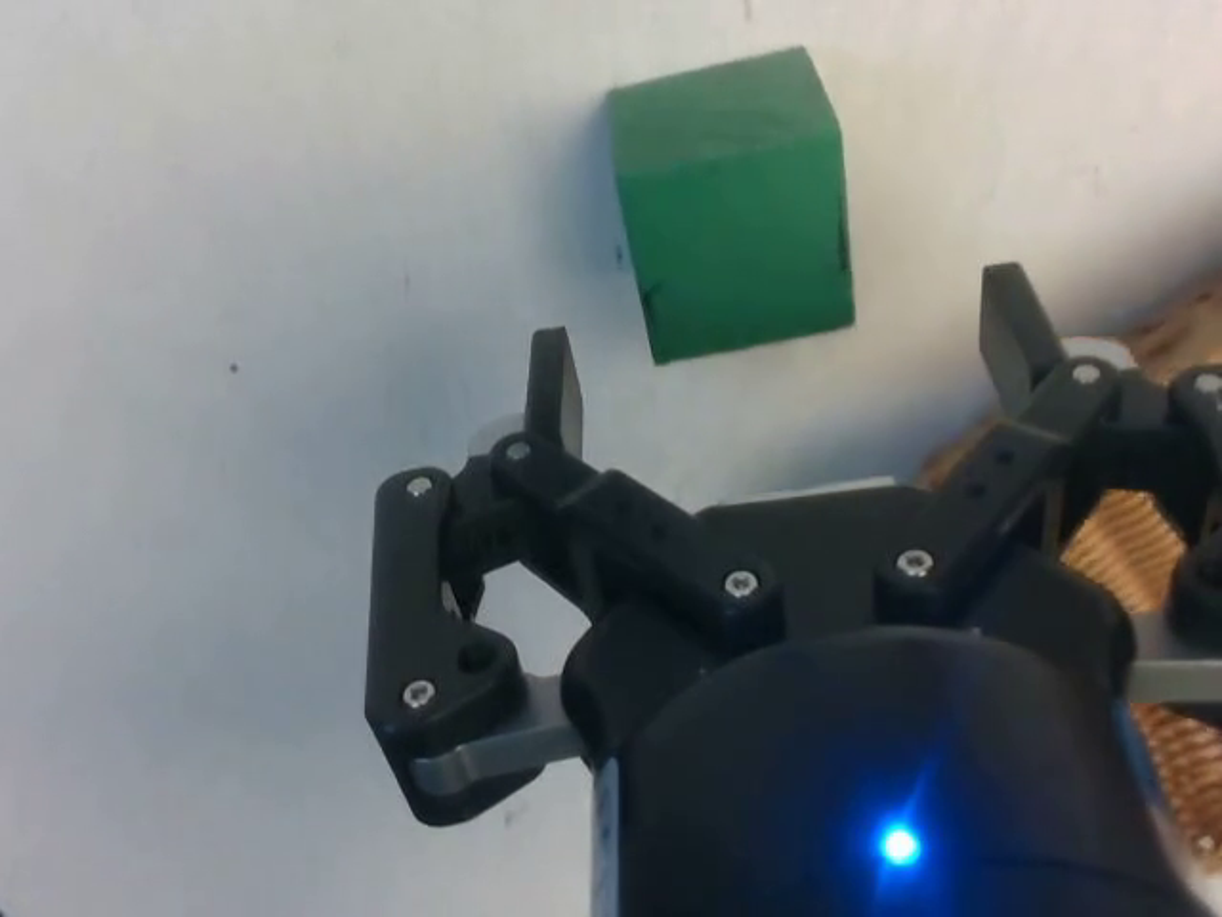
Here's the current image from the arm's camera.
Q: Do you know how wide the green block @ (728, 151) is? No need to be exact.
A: That'd be about 2in.
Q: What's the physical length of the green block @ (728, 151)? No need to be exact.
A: That's around 3in.
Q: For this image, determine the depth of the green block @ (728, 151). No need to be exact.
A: It's 10in away.
